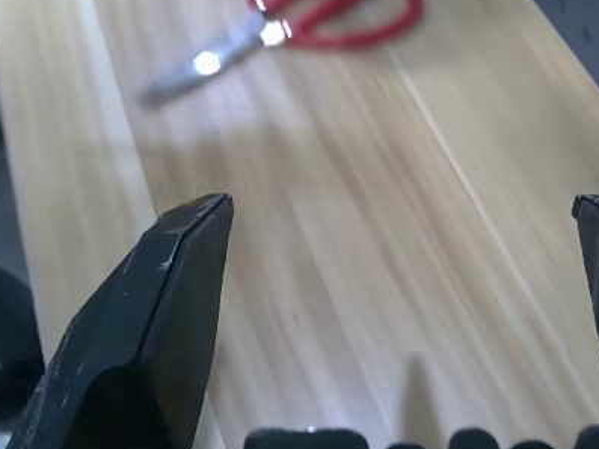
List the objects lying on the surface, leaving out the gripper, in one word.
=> Scissors
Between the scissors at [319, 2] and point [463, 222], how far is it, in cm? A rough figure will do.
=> 15
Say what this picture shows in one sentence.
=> A black gripper is held over a light wood-grained surface, with a blurry pair of red-handled scissors near the top.
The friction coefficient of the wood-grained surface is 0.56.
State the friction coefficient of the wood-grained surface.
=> It is 0.56.
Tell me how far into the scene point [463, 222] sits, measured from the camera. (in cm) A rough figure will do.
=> 27
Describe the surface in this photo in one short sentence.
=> It is a light, wood-grained surface.
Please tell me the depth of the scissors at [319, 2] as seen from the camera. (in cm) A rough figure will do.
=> 33
